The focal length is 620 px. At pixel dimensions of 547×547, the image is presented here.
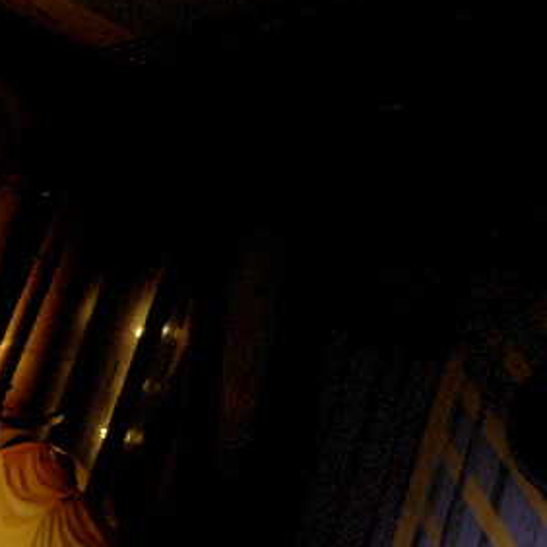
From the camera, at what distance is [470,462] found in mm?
4323

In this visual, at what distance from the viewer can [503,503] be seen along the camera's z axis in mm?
4066

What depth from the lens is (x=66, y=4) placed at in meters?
6.57

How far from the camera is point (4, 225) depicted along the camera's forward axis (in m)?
7.87

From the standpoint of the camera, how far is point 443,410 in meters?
4.60

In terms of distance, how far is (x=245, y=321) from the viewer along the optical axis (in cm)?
685

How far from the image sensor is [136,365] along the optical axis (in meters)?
7.99

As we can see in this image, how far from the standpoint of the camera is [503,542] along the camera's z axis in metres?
4.00

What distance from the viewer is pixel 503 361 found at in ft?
14.1
